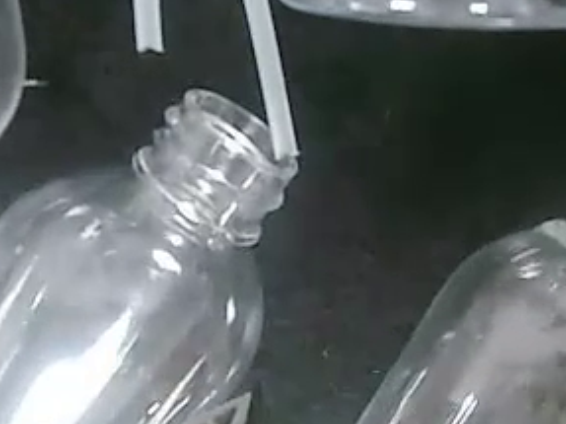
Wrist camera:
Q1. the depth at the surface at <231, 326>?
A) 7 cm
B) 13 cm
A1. B

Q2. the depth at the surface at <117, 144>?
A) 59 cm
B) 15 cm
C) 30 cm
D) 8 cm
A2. B

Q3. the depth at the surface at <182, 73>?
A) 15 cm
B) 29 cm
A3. A

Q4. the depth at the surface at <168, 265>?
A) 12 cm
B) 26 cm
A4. A

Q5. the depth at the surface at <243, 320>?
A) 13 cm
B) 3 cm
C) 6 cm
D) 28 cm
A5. A

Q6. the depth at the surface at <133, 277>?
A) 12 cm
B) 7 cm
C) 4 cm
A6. A

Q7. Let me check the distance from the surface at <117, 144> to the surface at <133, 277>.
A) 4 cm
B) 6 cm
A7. A

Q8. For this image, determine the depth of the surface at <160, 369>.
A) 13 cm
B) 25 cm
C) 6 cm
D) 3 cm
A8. A

